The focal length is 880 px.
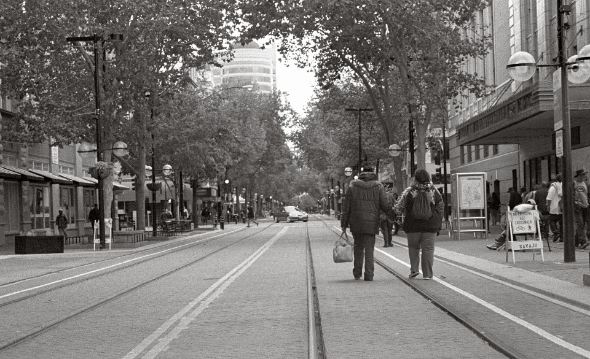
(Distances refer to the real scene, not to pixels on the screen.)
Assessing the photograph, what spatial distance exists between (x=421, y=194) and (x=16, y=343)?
7524 mm

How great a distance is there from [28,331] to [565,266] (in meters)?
10.6

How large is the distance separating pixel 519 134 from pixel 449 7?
246 inches

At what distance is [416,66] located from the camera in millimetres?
34531

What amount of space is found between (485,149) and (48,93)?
995 inches

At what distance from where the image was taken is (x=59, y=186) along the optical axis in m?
46.6

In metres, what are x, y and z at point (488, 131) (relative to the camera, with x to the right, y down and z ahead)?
(7.97, -1.97, 36.09)

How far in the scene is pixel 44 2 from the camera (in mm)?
31703

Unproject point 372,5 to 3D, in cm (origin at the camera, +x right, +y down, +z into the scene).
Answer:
(293, -657, 3306)

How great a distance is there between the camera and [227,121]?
176 ft

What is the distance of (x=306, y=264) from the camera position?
19672mm

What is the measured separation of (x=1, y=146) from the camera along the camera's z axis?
3728 centimetres

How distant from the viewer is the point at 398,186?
41531 millimetres

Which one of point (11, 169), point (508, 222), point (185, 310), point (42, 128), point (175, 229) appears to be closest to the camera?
point (185, 310)

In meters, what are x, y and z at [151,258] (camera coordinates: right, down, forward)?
(-4.03, 2.23, 24.70)

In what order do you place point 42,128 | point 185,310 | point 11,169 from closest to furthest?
1. point 185,310
2. point 42,128
3. point 11,169

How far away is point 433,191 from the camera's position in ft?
48.1

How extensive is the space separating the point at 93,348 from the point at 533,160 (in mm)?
33408

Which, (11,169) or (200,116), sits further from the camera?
(200,116)

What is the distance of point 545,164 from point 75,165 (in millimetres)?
27724

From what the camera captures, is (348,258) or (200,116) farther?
(200,116)

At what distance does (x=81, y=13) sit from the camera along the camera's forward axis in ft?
106

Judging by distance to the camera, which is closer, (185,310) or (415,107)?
(185,310)
